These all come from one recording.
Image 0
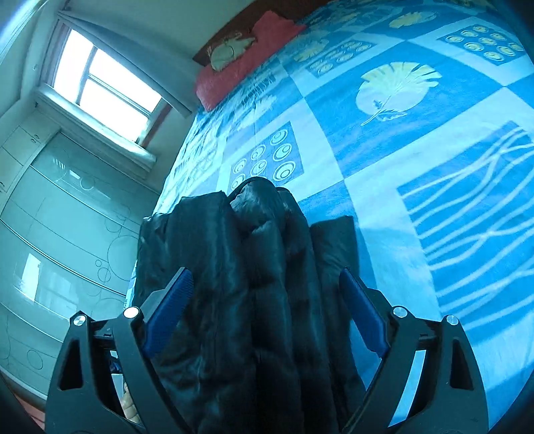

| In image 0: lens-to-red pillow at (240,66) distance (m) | 0.924 |
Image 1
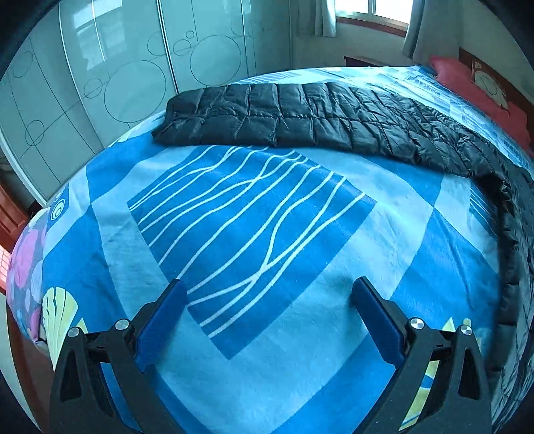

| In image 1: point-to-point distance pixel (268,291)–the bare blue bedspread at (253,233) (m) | 0.038 |
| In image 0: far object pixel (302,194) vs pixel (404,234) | pixel (302,194) |
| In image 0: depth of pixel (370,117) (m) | 0.202 |
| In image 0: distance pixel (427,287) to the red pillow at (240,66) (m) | 1.235 |
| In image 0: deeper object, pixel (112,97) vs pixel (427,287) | pixel (112,97) |
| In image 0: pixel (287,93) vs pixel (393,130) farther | pixel (287,93) |
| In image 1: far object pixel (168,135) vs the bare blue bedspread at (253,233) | pixel (168,135) |
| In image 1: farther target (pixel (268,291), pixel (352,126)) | pixel (352,126) |
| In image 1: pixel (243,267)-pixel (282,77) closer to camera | pixel (243,267) |
